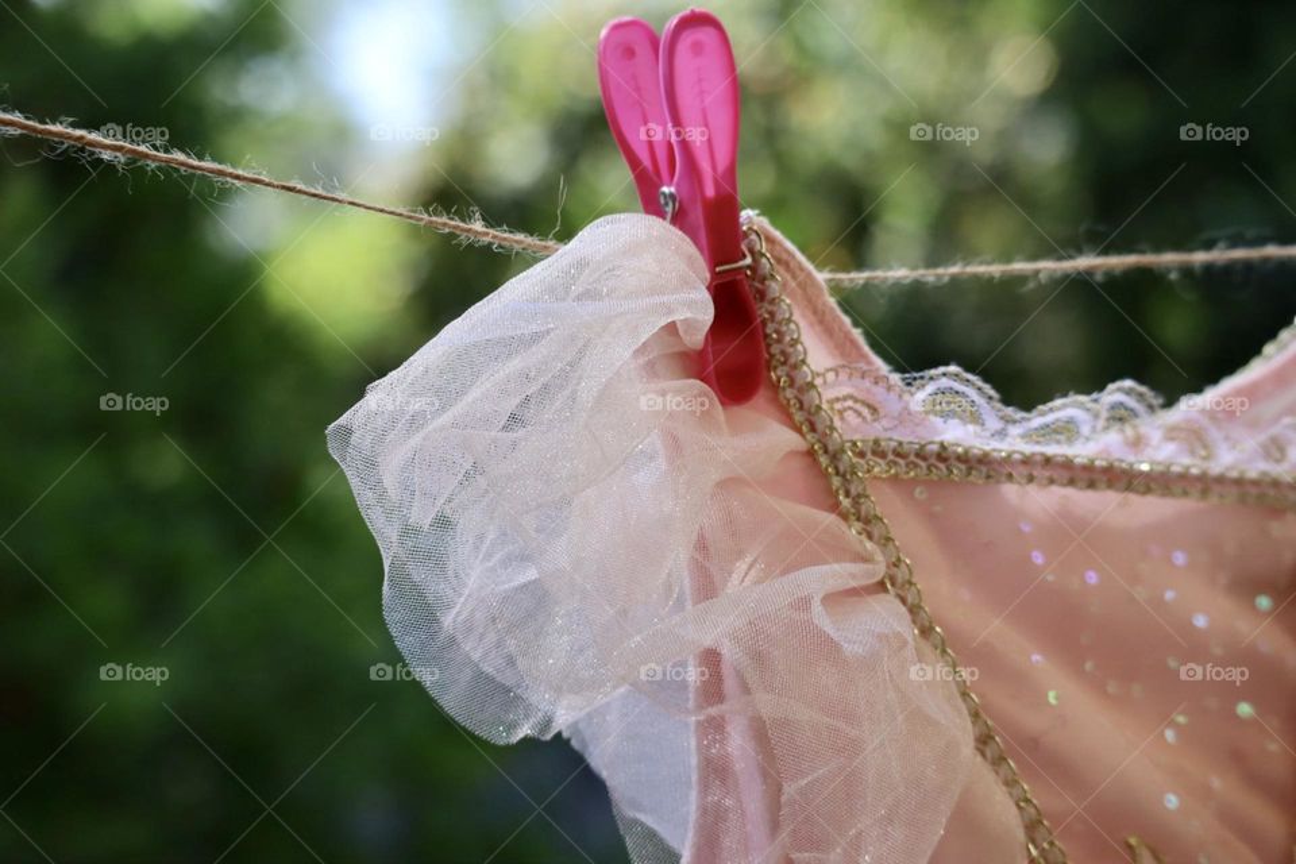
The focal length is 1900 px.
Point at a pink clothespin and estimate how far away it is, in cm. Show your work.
Pixel: (690, 166)
Opposite edges: (647, 23), (749, 398)
Size in the image = √((749 − 647)² + (398 − 23)²) = 389 px
True size ≈ 7.4 cm
Distance from the camera = focal length × true size ÷ size in the image = 1900 × 7.4 ÷ 389 = 36.1 cm
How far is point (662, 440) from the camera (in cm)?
34.4
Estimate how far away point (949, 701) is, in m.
0.36
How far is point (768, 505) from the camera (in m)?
0.36
